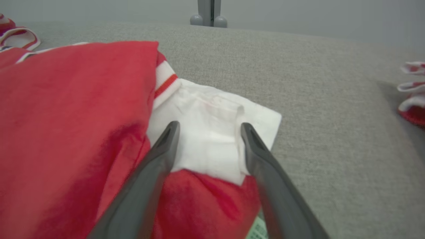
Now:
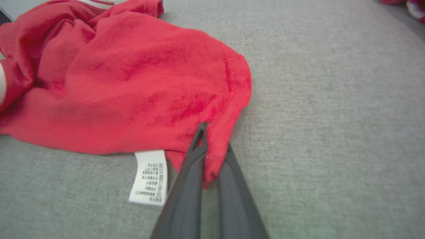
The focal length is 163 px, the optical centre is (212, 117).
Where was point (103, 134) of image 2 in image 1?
out of view
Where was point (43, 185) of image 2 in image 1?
out of view
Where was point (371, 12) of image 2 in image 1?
[390, 139]
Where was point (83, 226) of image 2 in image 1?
out of view
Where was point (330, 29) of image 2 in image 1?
[338, 181]
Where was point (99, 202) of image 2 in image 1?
out of view
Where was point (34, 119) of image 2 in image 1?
out of view
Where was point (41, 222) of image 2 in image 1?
out of view
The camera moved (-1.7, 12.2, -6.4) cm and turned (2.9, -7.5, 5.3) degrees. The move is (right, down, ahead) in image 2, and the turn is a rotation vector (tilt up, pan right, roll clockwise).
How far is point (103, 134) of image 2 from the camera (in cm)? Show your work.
In image 1: out of view, so can't triangulate
Depth ≈ 11.2 cm
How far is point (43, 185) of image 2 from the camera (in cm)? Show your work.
In image 1: out of view, so can't triangulate
Depth ≈ 10.6 cm
